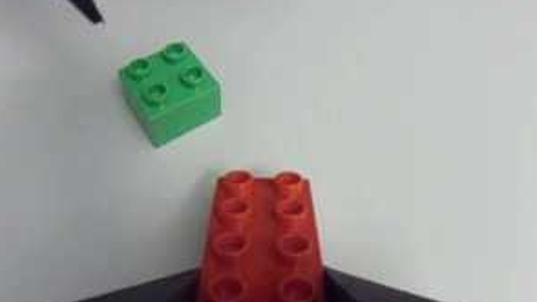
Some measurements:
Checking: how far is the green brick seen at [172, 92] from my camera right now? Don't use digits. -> Sixteen centimetres
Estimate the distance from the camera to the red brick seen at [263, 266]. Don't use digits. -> Eleven centimetres
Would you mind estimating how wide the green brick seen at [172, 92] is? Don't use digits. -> Three centimetres
